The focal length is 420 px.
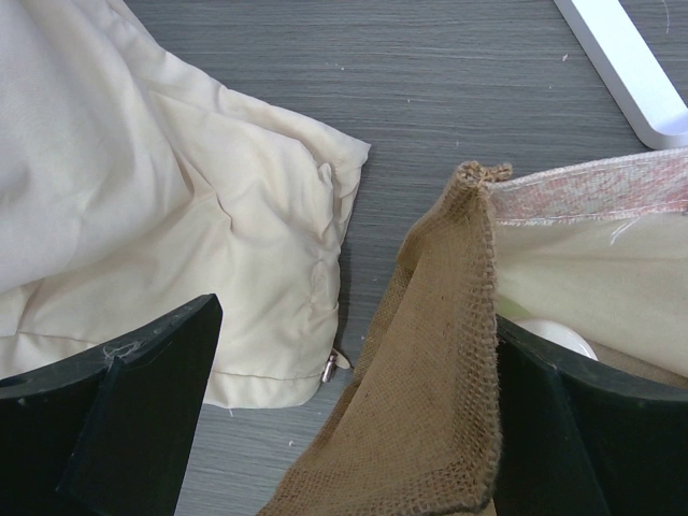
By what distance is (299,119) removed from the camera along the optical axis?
335 millimetres

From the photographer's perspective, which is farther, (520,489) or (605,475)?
(520,489)

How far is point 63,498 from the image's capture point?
0.233 feet

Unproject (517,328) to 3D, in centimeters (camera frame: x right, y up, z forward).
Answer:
(4.7, -1.8, 11.3)

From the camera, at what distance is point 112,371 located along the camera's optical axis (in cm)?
8.1

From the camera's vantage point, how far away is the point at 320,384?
34.5 centimetres

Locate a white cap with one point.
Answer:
[554, 335]

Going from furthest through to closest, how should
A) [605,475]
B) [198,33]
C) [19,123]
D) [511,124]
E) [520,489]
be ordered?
1. [198,33]
2. [511,124]
3. [19,123]
4. [520,489]
5. [605,475]

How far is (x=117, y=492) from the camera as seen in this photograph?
0.084m

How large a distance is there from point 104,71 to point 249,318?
0.184 m

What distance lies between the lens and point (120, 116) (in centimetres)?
25.6

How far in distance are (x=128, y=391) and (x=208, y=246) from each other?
0.244m

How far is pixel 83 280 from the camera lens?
9.61 inches

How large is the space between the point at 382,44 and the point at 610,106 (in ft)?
0.638

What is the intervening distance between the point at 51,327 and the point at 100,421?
18.9cm

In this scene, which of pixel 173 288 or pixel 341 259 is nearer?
pixel 173 288

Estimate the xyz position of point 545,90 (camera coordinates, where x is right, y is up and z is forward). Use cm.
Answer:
(16.6, 13.9, 34.3)

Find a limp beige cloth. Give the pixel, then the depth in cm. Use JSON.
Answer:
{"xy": [161, 215], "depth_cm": 28.5}

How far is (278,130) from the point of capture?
1.095 ft
